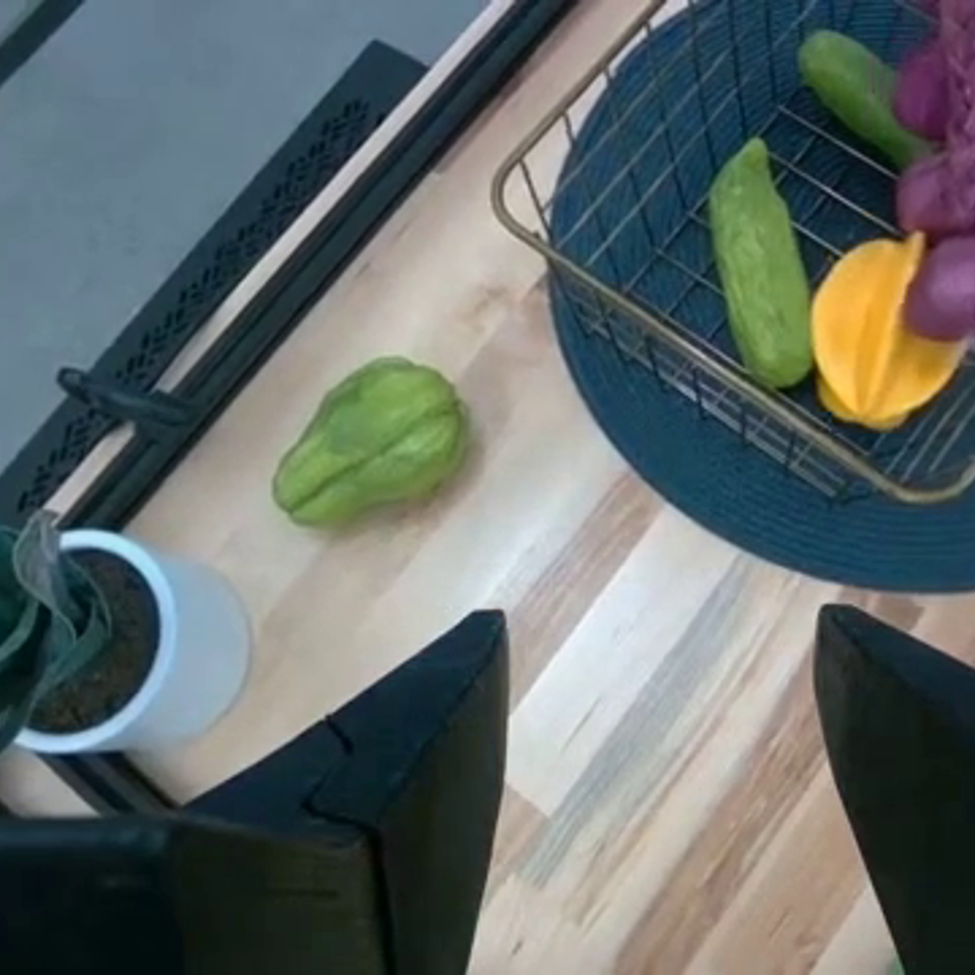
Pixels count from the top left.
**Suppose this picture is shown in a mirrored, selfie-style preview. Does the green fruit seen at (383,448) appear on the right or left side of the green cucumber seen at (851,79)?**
right

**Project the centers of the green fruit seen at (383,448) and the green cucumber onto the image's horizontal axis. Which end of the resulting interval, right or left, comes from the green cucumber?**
right

